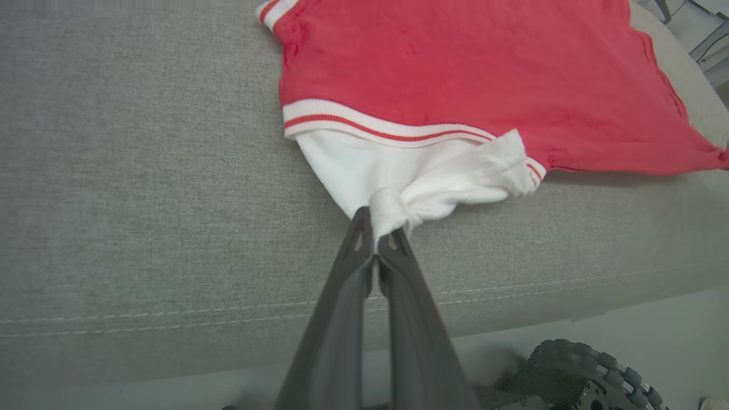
Between the point at 469,259 and the garment at 484,74, the greater distance from the camera belongs to the garment at 484,74.
The point at 544,25 is farther from the camera than the point at 518,315 by 7 cm.
Measured from the camera, the point at 467,294 is 18 cm away.
The point at 479,84 has a depth from the camera of 21 cm.
The picture puts the point at 57,155 at a depth of 12 cm.
In camera coordinates, the point at 603,232 has a depth of 22 cm.
From the garment at 484,74 to the point at 544,25 it is 12 cm.
